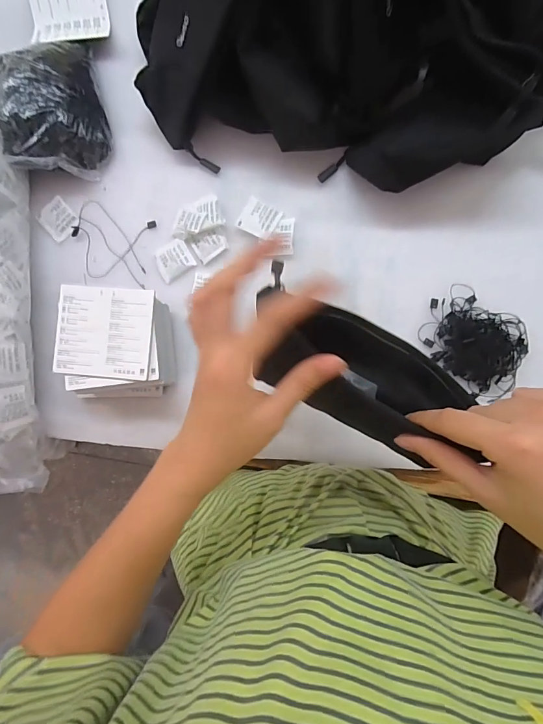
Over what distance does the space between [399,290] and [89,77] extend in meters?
0.429

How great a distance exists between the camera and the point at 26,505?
4.217 ft

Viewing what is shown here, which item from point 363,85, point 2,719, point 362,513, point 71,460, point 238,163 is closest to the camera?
point 2,719

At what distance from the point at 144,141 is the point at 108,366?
267 mm

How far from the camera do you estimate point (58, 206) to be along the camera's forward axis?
0.460 metres

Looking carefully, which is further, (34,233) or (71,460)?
(71,460)

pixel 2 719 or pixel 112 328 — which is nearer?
pixel 2 719

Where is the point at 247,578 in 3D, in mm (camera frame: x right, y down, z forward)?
(-17, 152, 270)

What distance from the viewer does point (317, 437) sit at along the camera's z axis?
0.411 meters

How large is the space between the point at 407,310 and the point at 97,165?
15.52 inches

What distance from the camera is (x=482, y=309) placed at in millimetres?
394

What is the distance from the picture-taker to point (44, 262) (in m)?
0.458

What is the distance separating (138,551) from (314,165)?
0.410 m

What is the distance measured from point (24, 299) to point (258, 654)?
1.343 feet

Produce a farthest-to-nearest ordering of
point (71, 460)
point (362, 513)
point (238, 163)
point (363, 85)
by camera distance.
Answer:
point (71, 460)
point (238, 163)
point (363, 85)
point (362, 513)

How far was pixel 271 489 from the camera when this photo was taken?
371 millimetres

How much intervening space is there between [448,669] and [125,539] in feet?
0.701

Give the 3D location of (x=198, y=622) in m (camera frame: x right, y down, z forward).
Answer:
(-0.055, 0.196, 0.290)

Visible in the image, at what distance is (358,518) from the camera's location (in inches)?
13.02

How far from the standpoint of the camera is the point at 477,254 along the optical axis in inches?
16.05

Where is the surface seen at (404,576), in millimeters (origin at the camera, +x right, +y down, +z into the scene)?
(88, 141, 255)

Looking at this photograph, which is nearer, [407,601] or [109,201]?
[407,601]

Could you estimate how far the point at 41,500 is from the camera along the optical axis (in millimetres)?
1281
